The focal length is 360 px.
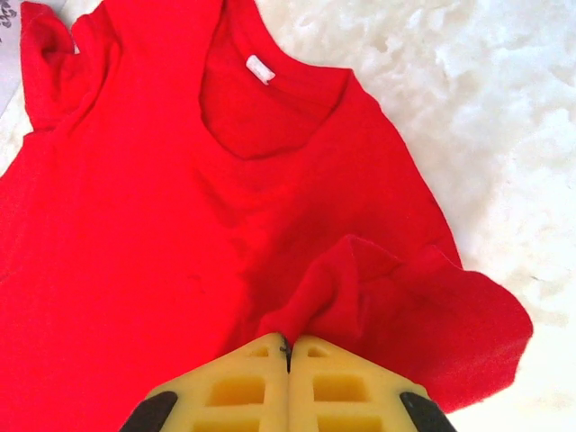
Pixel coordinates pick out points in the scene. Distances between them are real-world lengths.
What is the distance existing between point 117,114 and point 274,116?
0.170 metres

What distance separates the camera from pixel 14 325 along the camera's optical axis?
358 millimetres

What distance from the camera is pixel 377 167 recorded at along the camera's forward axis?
22.9 centimetres

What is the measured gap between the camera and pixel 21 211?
0.383 m

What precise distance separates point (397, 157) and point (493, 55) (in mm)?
84

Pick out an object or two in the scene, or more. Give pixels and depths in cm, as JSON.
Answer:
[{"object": "red t-shirt", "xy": [136, 206], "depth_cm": 31.5}]

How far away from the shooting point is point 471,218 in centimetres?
20.7

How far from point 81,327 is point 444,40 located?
14.67 inches

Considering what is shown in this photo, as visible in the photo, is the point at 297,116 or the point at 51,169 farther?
the point at 51,169

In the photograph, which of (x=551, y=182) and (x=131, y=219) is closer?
(x=551, y=182)

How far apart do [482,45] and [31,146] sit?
0.435 metres

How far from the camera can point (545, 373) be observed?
0.182 metres

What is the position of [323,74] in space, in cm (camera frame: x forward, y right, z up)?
(25.4, 2.5, 10.5)

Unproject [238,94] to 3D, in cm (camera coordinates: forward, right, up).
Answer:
(28.5, -4.0, 10.2)

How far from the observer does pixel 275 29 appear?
285mm

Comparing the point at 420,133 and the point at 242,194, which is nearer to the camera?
the point at 420,133

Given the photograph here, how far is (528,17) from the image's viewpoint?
21.0 centimetres

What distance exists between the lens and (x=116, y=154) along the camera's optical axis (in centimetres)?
33.4
